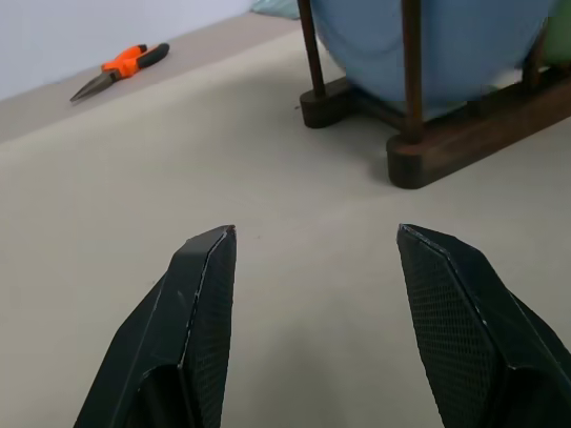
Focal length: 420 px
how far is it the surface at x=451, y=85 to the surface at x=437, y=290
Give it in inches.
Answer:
5.6 inches.
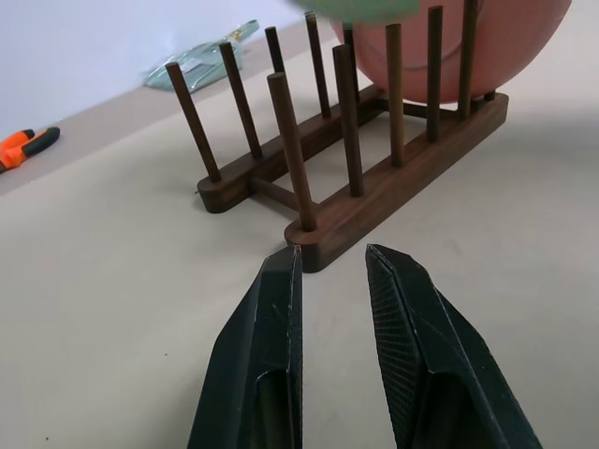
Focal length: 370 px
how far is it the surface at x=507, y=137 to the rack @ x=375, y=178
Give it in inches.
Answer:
4.5 inches.
